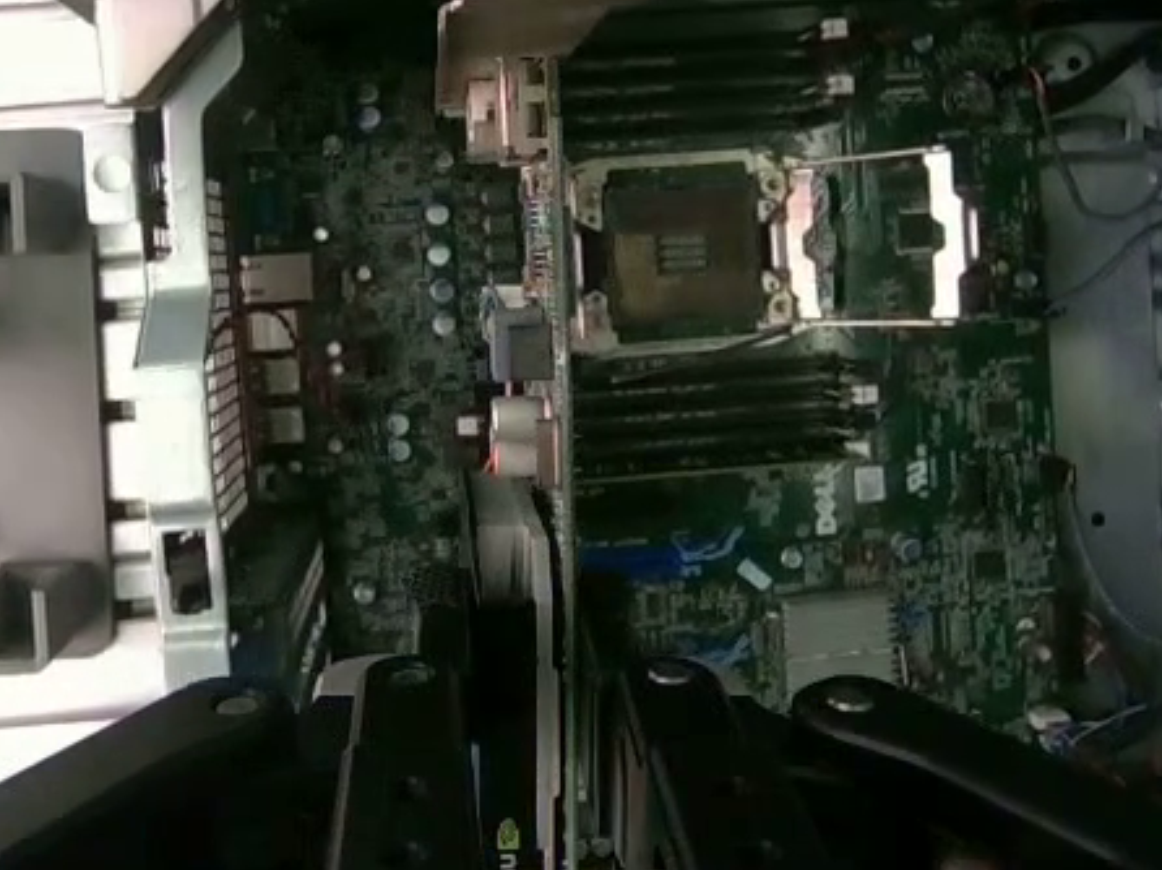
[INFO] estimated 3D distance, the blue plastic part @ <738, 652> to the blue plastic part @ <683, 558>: 4.4 cm.
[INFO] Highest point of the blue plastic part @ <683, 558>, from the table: 2.6 cm.
